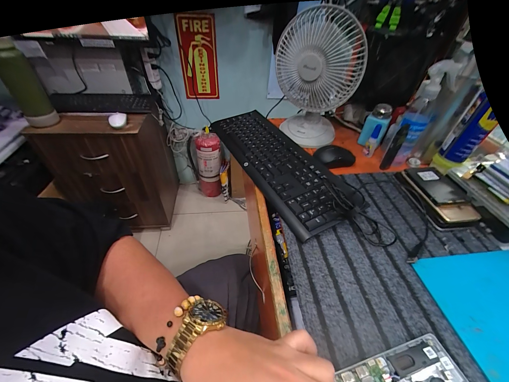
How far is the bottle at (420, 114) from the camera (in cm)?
48.1
